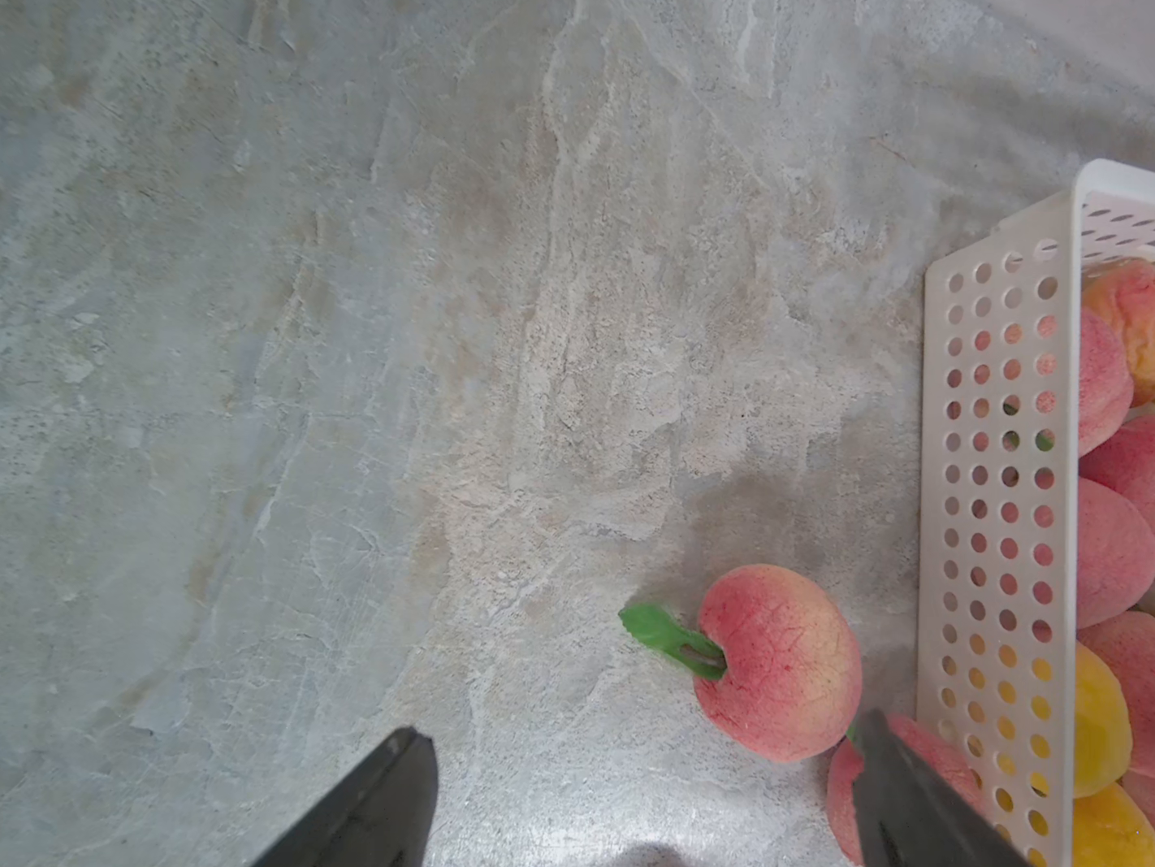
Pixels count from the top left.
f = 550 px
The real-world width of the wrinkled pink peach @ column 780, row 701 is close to 5 cm.
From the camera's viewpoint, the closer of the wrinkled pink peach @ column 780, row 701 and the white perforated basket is the wrinkled pink peach.
